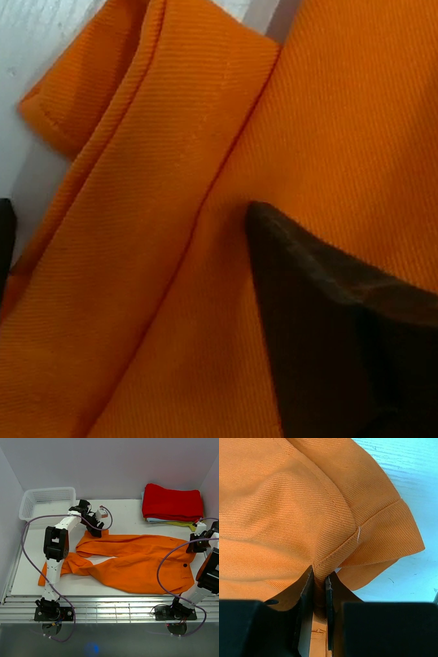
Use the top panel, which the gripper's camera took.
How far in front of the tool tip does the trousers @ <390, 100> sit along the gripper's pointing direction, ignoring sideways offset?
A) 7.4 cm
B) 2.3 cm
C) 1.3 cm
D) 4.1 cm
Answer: B) 2.3 cm
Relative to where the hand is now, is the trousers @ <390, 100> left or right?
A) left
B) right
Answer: B) right
